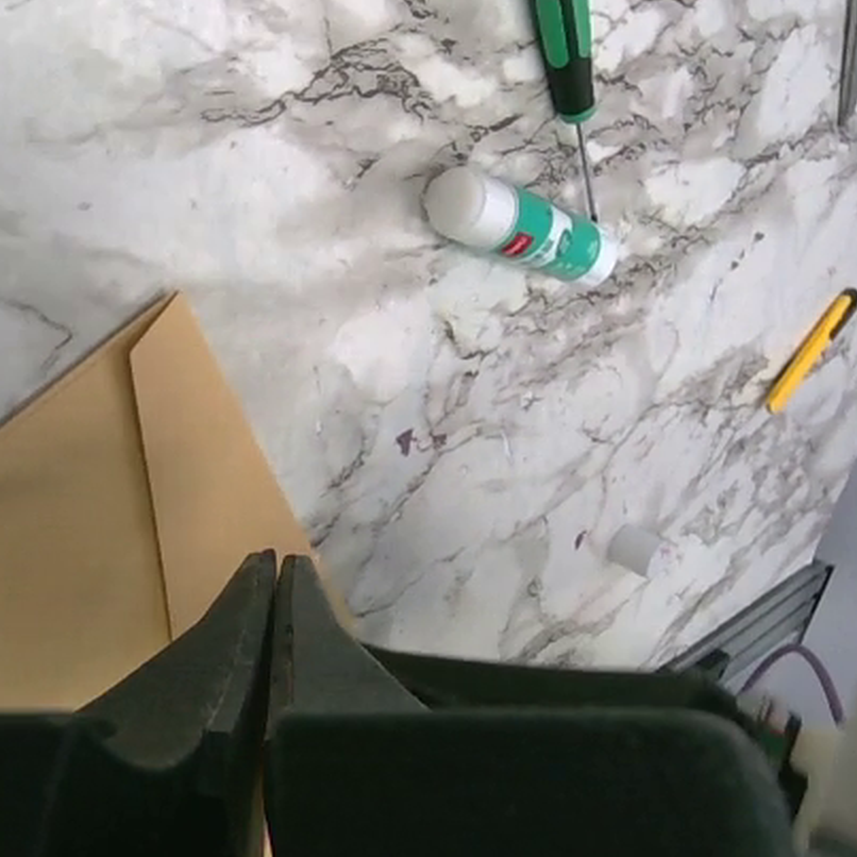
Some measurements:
(1) How wide is the glue stick where the fingers would close on it? Use cm.
Solution: approximately 1.7 cm
(2) The glue stick at 477,211 to the green screwdriver at 553,22, how far? Use cm.
Solution: approximately 5.5 cm
